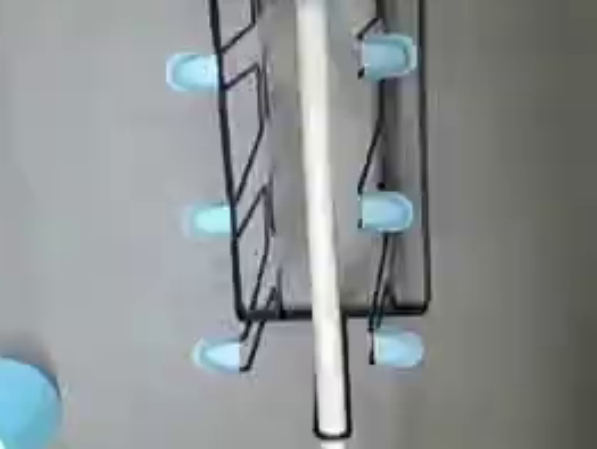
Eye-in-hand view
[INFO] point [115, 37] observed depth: 563 millimeters.
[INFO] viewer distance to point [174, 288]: 610 millimeters.
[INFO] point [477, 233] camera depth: 594 millimeters.
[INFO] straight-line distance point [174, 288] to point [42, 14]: 201 millimeters.
